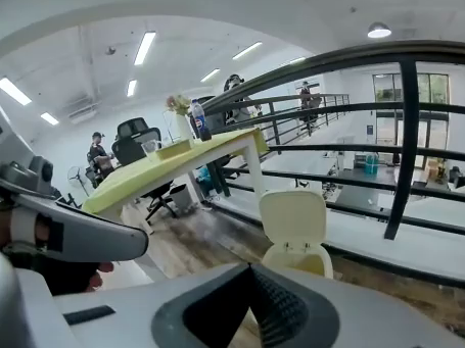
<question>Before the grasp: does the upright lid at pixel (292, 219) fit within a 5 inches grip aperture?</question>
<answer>no</answer>
